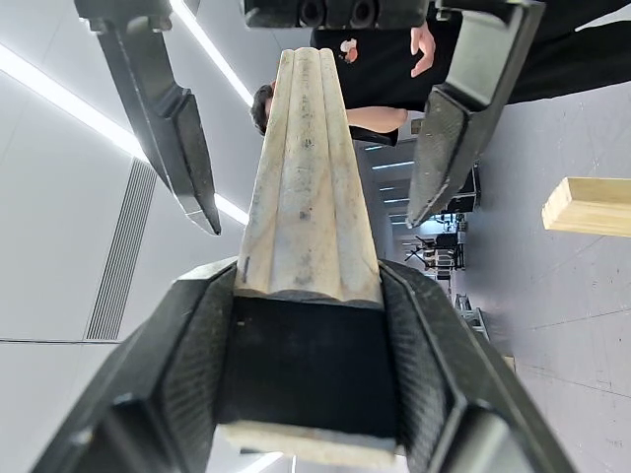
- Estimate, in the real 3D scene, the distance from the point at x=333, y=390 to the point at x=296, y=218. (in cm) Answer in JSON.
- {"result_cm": 5.5}
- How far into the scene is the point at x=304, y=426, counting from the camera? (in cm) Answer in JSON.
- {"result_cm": 7.3}
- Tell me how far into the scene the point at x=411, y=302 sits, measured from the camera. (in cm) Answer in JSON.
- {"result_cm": 6.6}
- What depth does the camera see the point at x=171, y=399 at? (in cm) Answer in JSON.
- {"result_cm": 5.0}
